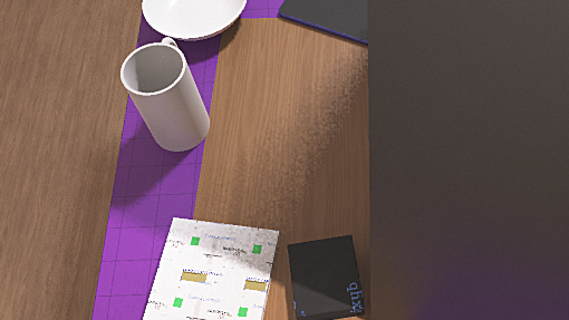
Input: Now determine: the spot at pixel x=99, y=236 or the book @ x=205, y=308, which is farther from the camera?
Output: The farther one is the spot at pixel x=99, y=236.
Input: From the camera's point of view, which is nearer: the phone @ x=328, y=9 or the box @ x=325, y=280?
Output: The closer one is the box.
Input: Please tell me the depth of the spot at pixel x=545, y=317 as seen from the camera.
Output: Looks like 0.504 meters.
